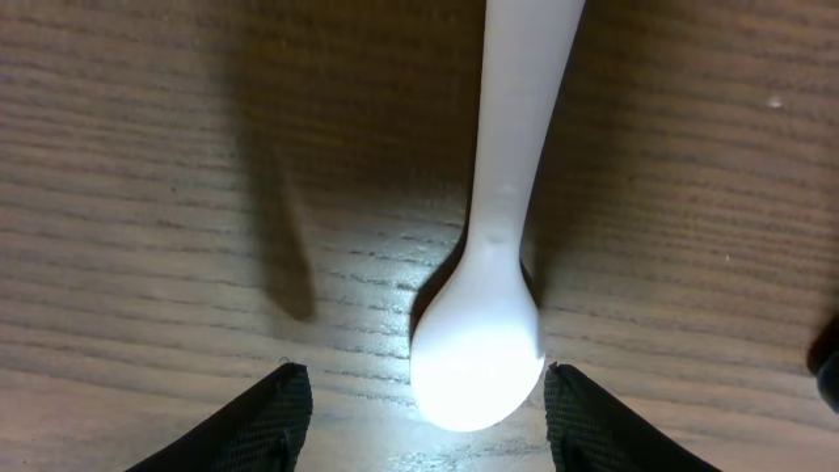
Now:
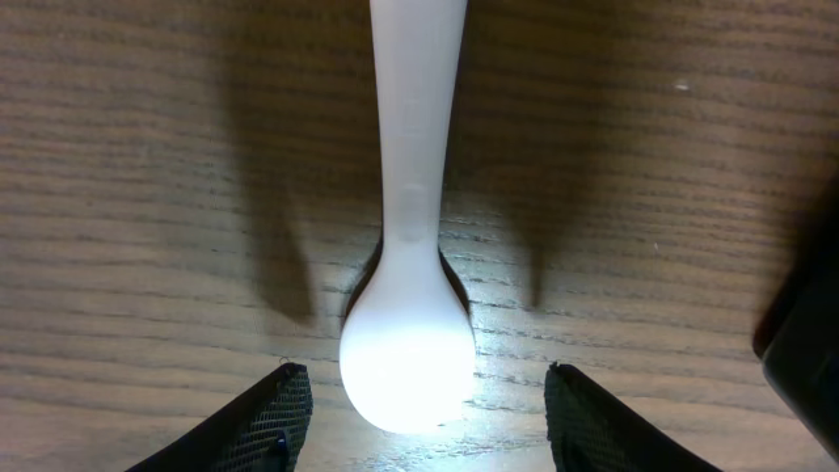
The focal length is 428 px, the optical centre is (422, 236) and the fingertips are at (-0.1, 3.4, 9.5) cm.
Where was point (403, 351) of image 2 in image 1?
[479, 351]
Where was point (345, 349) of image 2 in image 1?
[417, 347]
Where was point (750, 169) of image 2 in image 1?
[830, 188]
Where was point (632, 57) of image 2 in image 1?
[730, 71]
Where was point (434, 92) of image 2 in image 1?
[536, 94]
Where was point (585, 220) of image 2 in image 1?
[661, 230]
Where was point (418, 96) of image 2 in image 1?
[521, 98]
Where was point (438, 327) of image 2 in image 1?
[512, 329]
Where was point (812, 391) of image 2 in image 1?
out of view
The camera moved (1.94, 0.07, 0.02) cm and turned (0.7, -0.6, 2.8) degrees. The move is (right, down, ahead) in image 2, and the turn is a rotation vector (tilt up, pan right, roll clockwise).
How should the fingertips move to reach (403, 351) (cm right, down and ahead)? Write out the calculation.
Match in image 1: (479, 351)
Lens distortion: small
Corrected for the turn = (479, 351) rotated by (-0.7, 0.6, -2.8) degrees = (489, 354)
Disparity in x = 489 − 403 = 86 px
Pixels from centre = 489 − 422 = 67 px
Depth = (focal length × move right − pixels from centre × move ahead) / disparity = (428 × 1.94 − 67 × 0.02) / 86 = (830.32 − 1.34) / 86 = 828.98 / 86 = 9.6 cm
Right of the camera = (x − centre x) × depth / focal length = (403 − 422) × 9.6 / 428 = -0.4 cm
Down from the camera = (y − centre y) × depth / focal length = (351 − 236) × 9.6 / 428 = 2.6 cm
From the fingertips = (right, down, depth) − fingertips = (-0.4, 2.6, 9.6) − (-0.1, 3.4, 9.5) = (-0.3, -0.8, 0.1) cm
If I closed now, would that point be between the fingertips? yes
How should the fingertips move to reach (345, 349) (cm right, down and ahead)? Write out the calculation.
Match in image 1: (417, 347)
Lens distortion: small
Corrected for the turn = (417, 347) rotated by (-0.7, 0.6, -2.8) degrees = (427, 353)
Disparity in x = 427 − 345 = 82 px
Pixels from centre = 427 − 422 = 5 px
Depth = (focal length × move right − pixels from centre × move ahead) / disparity = (428 × 1.94 − 5 × 0.02) / 82 = (830.32 − 0.1) / 82 = 830.22 / 82 = 10.1 cm
Right of the camera = (x − centre x) × depth / focal length = (345 − 422) × 10.1 / 428 = -1.8 cm
Down from the camera = (y − centre y) × depth / focal length = (349 − 236) × 10.1 / 428 = 2.7 cm
From the fingertips = (right, down, depth) − fingertips = (-1.8, 2.7, 10.1) − (-0.1, 3.4, 9.5) = (-1.7, -0.7, 0.6) cm
If I closed now, would that point be between the fingertips? maybe
